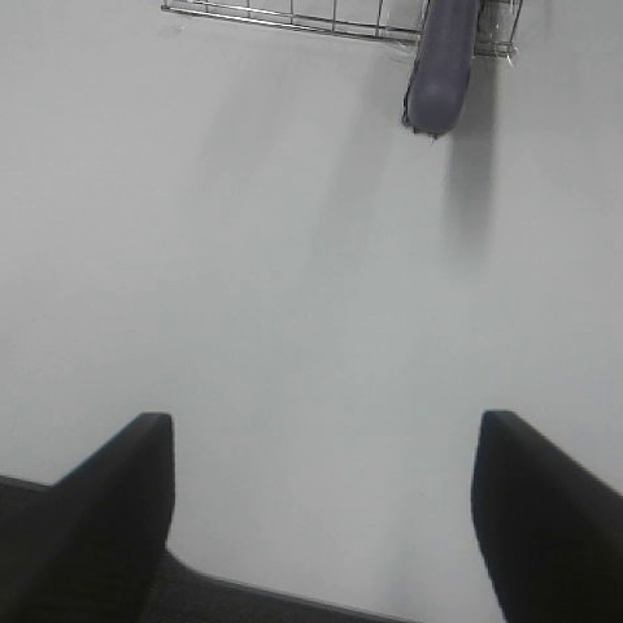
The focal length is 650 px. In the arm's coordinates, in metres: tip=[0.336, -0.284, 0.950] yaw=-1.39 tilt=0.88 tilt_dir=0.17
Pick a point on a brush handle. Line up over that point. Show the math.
Brush handle: pixel (443, 65)
Going straight down, the gripper lands at: (305, 583)
Offset right in the picture ≈ 0.064 m
Offset up in the picture ≈ 0.222 m
Picture right, in the arm's axes = (cos(yaw), sin(yaw)) = (cos(-1.39), sin(-1.39)) = (0.180, -0.984)
Picture up, in the arm's axes = (-sin(yaw), cos(yaw)) = (0.984, 0.180)
Move = offset right × picture right + offset up × picture up = 0.064 × (0.180, -0.984) + 0.222 × (0.984, 0.180) = (0.230, -0.023) m
New position = tip + move = (0.336, -0.284) + (0.230, -0.023) = (0.566, -0.307) m
Distance to move = √(0.230² + (-0.023)²) = 0.231 m
Lined up before moving (within 0.02 m)? 0.231 ≥ 0.02, so no
